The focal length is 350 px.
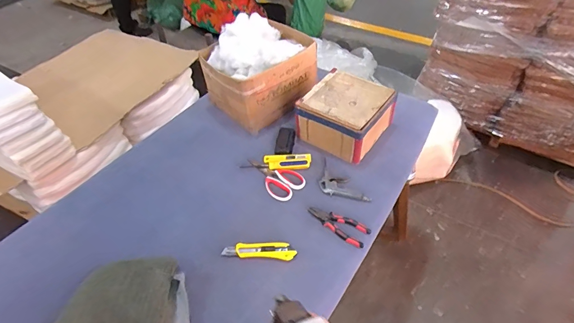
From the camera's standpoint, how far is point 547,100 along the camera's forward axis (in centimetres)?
168.0

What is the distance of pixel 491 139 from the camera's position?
194.5 cm

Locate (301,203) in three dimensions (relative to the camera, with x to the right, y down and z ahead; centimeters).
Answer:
(3.8, 10.7, 89.7)

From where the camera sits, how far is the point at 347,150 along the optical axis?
967 millimetres

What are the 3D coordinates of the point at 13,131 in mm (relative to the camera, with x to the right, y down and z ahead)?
(-981, -109, 1249)

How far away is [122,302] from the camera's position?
679mm

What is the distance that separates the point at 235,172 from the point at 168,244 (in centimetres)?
26.0

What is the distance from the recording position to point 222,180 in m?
0.965

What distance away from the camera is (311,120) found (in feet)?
3.274

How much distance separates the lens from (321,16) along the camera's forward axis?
2.466 m

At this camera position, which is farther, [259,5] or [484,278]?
[259,5]

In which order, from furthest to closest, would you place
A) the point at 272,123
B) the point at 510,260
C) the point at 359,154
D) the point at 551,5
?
the point at 510,260 → the point at 551,5 → the point at 272,123 → the point at 359,154

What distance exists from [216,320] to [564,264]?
1576 millimetres

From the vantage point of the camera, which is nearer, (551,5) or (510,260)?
(551,5)

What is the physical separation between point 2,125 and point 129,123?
52.1 centimetres

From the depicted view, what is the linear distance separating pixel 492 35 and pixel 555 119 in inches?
20.68

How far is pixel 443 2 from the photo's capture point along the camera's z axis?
1.648 meters

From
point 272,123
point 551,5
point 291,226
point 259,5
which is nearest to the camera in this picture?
point 291,226

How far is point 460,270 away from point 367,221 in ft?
3.059

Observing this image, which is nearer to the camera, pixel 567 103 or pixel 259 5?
pixel 567 103

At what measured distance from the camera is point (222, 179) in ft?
3.179

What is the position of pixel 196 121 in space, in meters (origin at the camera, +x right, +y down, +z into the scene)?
(-0.298, -0.133, 1.149)

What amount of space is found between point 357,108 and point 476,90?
121.0 centimetres
